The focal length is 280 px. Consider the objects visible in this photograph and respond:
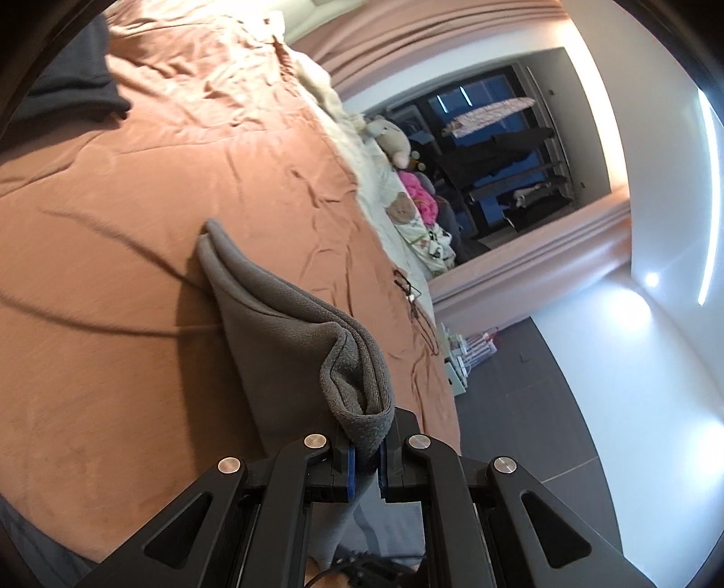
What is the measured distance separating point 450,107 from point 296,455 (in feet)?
9.032

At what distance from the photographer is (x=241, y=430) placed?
0.243 metres

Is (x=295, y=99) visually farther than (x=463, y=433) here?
No

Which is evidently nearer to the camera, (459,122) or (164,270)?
(164,270)

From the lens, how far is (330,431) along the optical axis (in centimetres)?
8.7

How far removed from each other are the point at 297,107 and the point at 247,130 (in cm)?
37.5

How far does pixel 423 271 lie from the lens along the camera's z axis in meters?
1.884

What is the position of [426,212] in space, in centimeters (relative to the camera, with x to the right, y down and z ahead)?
(42.9, -68.4, 176.6)

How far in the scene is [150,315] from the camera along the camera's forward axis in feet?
0.654

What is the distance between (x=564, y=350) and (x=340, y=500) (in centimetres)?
224.5

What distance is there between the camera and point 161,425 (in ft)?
0.555

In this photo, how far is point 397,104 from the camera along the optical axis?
6.311 feet

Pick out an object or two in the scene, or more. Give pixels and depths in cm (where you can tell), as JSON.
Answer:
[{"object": "soft toy", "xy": [397, 143], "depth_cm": 145.4}, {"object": "bed", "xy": [135, 204], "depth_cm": 20.8}, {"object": "grey T-shirt", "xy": [280, 325]}]

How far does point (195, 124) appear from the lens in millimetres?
338

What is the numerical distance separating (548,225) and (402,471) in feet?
7.023

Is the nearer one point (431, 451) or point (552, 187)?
point (431, 451)

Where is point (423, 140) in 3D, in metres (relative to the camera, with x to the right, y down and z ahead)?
(0.541, -1.552, 2.118)

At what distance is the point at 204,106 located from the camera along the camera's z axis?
36.1cm
